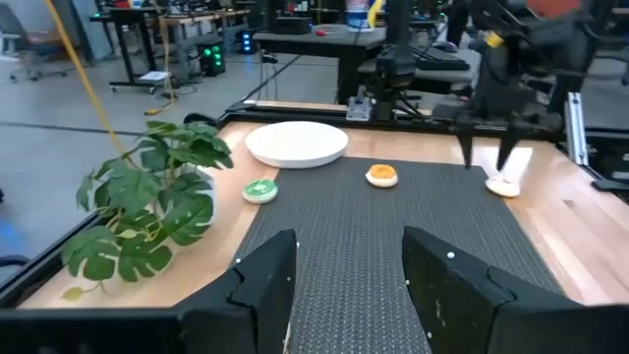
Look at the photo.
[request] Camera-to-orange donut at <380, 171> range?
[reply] Approximately 52.0 cm.
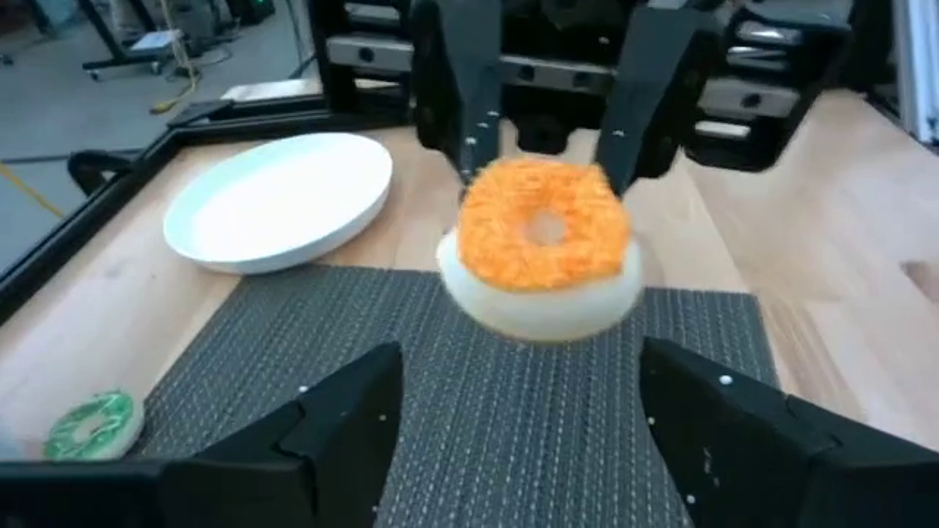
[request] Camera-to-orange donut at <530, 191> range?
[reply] Approximately 11.6 cm.
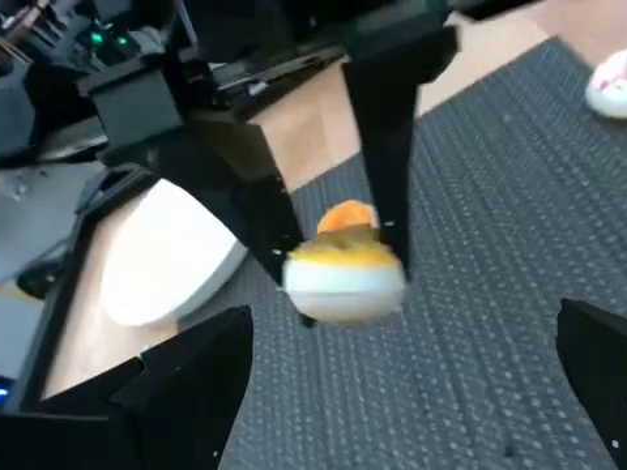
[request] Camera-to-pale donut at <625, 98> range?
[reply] Approximately 22.7 cm.
